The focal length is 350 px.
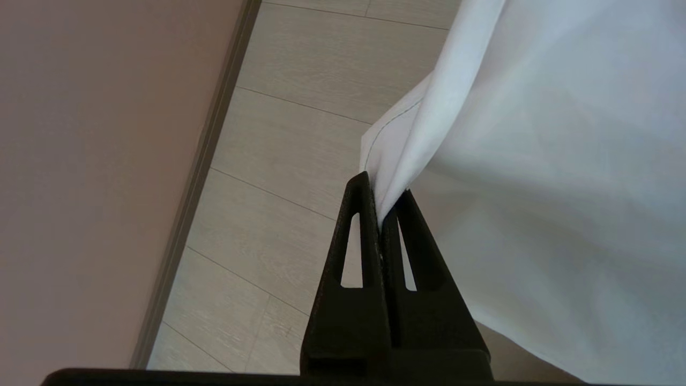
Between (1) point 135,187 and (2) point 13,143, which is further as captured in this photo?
(1) point 135,187

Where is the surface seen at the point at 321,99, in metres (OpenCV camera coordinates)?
(-0.046, -0.193, 0.689)

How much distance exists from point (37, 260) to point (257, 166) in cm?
40.0

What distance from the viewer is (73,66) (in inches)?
20.53

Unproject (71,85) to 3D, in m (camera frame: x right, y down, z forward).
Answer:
(-0.418, -0.170, 0.526)

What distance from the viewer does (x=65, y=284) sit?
0.62 m

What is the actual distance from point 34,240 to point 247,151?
0.39m

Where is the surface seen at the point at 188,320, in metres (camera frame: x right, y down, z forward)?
(-0.384, 0.303, 0.851)

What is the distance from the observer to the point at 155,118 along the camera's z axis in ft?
2.20

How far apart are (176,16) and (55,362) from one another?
684 millimetres

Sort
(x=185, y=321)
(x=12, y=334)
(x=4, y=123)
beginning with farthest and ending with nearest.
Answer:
(x=185, y=321) > (x=12, y=334) > (x=4, y=123)

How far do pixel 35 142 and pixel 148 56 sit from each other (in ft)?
0.75

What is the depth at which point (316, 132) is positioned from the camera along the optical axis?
2.262 feet

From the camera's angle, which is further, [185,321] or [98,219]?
[185,321]

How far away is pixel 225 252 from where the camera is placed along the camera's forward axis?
0.78 m

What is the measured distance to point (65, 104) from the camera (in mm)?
529

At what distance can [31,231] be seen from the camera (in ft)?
1.78

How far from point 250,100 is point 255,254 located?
1.092 ft

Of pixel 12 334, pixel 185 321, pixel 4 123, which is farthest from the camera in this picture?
pixel 185 321

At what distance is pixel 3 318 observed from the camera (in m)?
0.55

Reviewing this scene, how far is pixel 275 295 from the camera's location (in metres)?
0.74

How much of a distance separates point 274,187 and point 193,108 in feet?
0.80
